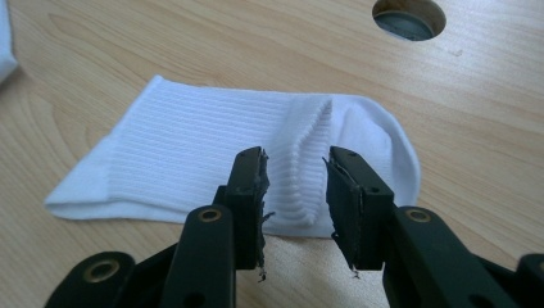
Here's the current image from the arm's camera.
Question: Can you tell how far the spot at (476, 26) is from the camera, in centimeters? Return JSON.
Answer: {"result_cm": 19}

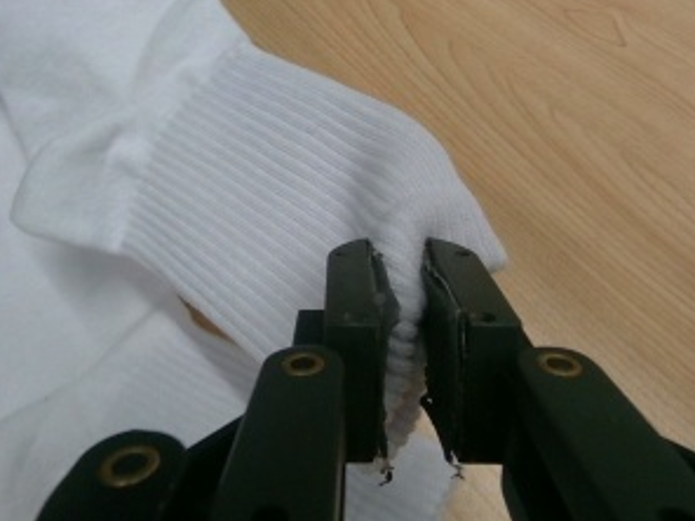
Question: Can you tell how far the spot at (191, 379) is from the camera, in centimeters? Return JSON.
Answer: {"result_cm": 17}

